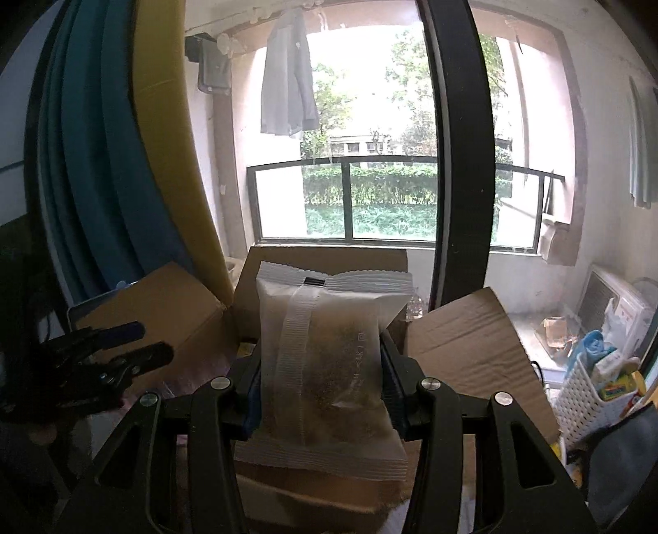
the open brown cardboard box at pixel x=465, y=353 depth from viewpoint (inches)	7.7
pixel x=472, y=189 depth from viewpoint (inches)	10.6
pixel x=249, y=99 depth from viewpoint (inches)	60.9
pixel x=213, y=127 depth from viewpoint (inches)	61.2
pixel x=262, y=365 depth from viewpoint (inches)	3.6
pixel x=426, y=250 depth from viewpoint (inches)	65.0
